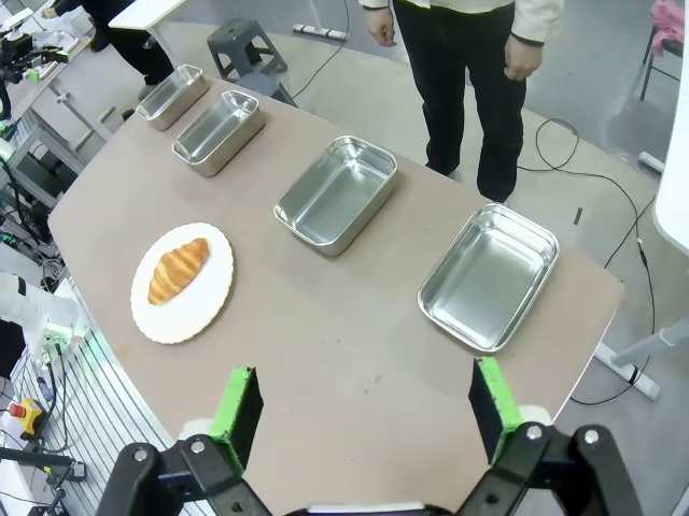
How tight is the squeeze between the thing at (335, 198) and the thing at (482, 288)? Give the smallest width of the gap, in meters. 0.125
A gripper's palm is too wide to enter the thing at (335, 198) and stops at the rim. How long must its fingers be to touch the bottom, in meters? 0.052
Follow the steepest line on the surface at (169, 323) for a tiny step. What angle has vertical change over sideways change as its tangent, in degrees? 6
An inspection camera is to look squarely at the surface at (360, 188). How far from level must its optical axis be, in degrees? 87
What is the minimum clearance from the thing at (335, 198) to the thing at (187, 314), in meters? 0.097
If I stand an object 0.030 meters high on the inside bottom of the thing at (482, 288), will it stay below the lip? Yes.
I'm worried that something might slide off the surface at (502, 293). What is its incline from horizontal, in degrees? 0
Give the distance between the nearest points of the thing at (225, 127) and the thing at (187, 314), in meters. 0.104
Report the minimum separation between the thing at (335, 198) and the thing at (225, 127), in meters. 0.189
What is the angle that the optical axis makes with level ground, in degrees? 61
